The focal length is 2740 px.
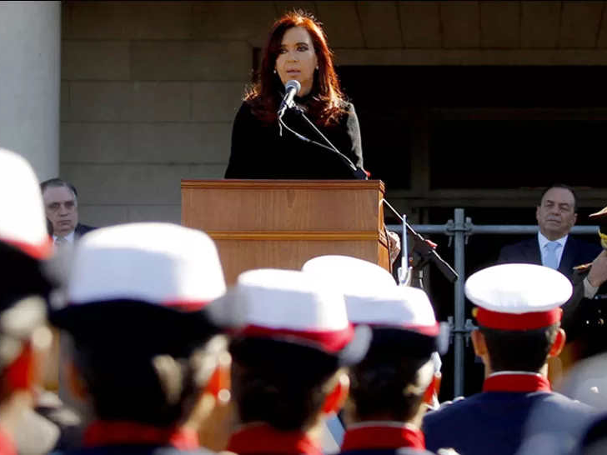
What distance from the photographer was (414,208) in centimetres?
2444

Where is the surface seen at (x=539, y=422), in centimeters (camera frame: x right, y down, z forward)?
(57, 47, 657)

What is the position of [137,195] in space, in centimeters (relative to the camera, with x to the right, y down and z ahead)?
(-136, -26, 2239)

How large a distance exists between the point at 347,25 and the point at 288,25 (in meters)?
11.0

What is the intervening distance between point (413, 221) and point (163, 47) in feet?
10.2

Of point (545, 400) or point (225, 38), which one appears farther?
point (225, 38)

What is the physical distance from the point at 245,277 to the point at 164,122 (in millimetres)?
17136

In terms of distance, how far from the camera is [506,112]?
24.8 metres

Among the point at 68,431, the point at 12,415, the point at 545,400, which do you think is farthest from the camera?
the point at 545,400

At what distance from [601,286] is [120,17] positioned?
1078 centimetres

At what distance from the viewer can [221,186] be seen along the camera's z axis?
989cm

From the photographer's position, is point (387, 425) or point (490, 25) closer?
point (387, 425)

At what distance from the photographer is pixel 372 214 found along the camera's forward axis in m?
9.81

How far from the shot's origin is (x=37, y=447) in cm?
496

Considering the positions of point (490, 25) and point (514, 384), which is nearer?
point (514, 384)

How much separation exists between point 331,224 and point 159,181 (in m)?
12.7

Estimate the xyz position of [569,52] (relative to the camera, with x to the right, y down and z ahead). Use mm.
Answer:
(2207, -1452, 22791)

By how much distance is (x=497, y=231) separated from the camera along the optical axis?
649 inches

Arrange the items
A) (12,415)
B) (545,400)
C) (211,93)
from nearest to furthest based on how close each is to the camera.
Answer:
(12,415)
(545,400)
(211,93)

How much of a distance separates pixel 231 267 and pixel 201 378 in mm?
5333

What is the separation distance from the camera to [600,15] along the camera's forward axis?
22542 millimetres

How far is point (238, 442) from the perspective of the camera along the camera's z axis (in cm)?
522

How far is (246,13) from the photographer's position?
22.5m
